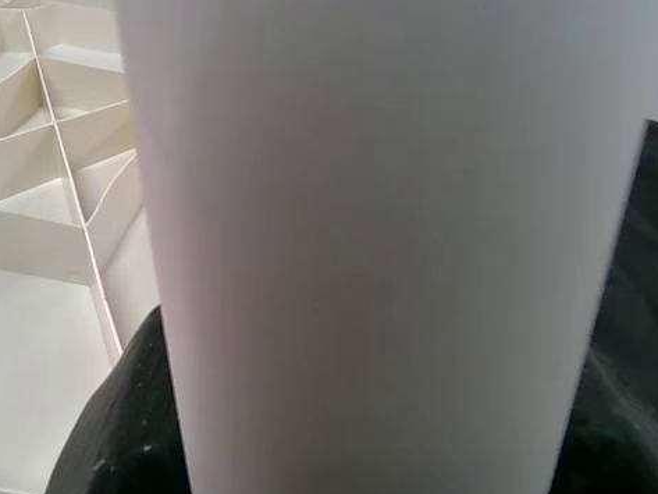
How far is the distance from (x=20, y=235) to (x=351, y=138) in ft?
0.719

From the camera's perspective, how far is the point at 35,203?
257 millimetres

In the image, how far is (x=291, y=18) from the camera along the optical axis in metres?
0.041

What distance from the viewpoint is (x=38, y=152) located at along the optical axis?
269 mm

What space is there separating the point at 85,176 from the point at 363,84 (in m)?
0.274

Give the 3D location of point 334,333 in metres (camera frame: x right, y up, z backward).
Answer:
(0.000, -0.008, -0.052)

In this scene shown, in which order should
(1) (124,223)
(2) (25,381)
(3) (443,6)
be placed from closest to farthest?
(3) (443,6)
(2) (25,381)
(1) (124,223)

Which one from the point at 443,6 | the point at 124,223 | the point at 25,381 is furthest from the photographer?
the point at 124,223

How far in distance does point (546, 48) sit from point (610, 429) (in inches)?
1.60

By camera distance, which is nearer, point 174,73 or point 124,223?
point 174,73

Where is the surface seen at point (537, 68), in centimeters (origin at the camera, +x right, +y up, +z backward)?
(1.6, 1.4, -4.4)

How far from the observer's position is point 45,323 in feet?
0.675

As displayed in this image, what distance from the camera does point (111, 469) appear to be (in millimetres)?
55

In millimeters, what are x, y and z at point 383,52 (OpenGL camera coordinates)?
(4, 15, -42)

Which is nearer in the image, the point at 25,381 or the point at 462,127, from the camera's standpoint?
the point at 462,127

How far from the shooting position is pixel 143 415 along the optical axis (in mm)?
59

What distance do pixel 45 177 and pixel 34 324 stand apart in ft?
0.325

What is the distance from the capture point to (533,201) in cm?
4.8

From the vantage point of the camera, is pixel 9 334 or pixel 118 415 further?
pixel 9 334

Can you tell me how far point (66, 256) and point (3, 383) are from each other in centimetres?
6.1

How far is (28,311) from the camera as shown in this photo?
0.209 m

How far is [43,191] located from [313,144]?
0.865 feet

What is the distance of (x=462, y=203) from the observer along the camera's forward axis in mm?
48
